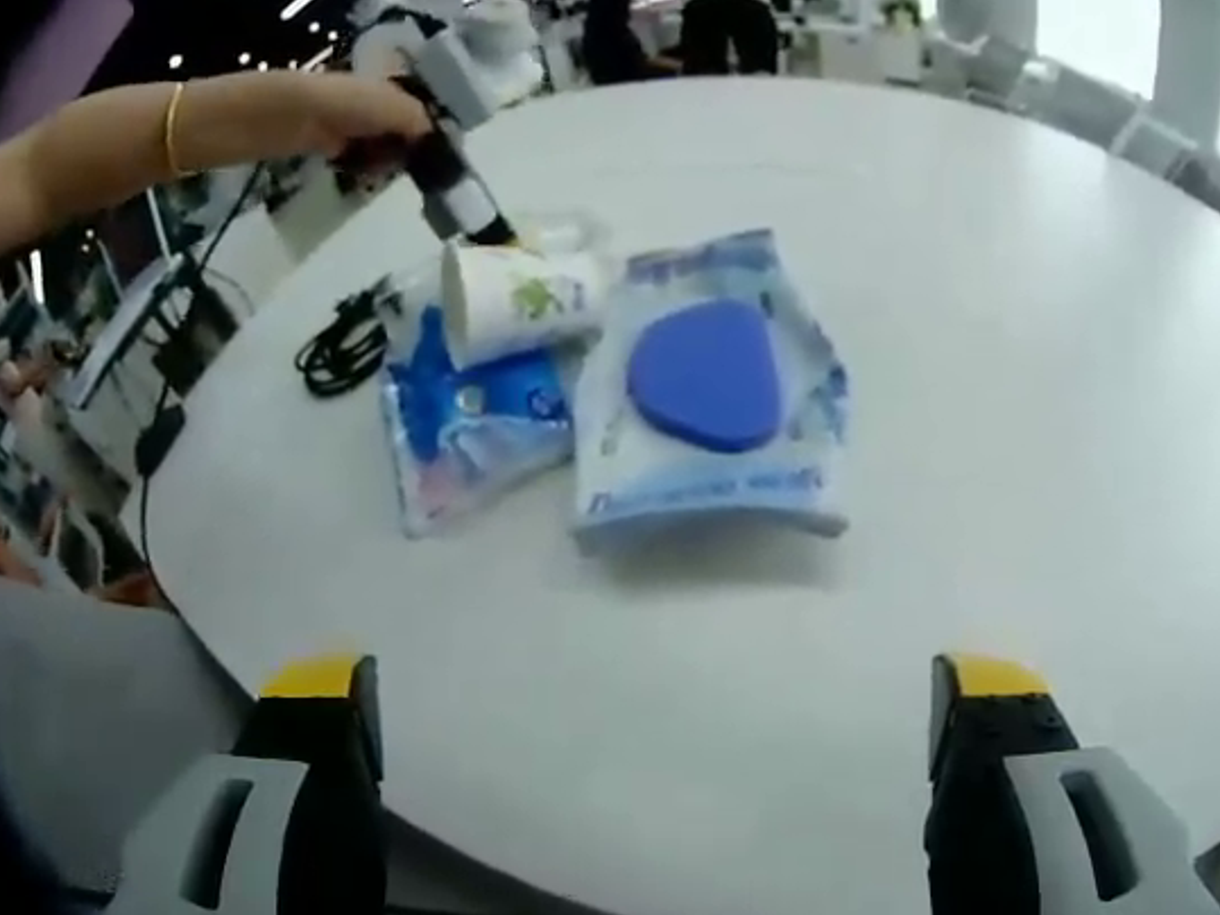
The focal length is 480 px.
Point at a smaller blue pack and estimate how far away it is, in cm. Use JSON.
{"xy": [471, 429], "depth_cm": 20.2}
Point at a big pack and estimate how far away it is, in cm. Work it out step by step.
Pixel: (709, 383)
Endpoints: (576, 394), (845, 381)
Span in the image = √((845 − 576)² + (394 − 381)²) = 269 px
Physical span ≈ 13.2 cm
Distance from the camera = focal length × physical span ÷ span in the image = 480 × 13.2 ÷ 269 = 23.6 cm
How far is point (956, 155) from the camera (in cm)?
42.8
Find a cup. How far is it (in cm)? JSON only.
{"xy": [517, 295], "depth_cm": 22.5}
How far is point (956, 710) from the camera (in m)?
0.07
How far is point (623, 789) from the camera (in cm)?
14.2
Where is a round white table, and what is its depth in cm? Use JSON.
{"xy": [1049, 327], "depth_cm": 23.6}
